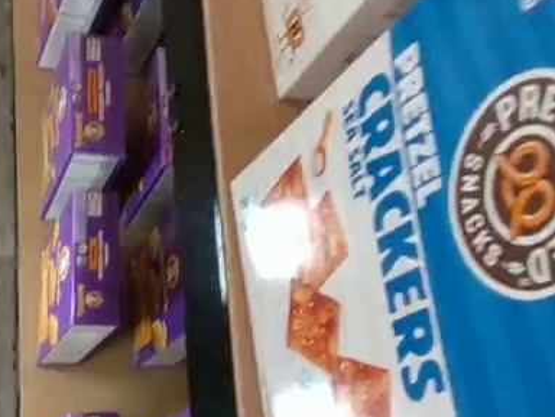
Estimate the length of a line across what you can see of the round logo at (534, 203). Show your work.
Physical size: about 5.7 cm
Edge pixels: (534, 70), (534, 298)
Apparent size = 298 - 70 = 228 px
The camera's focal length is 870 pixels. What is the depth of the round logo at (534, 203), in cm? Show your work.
Distance from the camera = focal length * physical size / apparent size = 870 * 5.7 / 228 = 21.8 cm
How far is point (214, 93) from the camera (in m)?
0.415
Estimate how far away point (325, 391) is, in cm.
31.5
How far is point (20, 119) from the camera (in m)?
1.098
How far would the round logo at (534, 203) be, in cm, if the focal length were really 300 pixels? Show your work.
Distance from the camera = focal length * physical size / apparent size = 300 * 5.7 / 228 = 7.5 cm
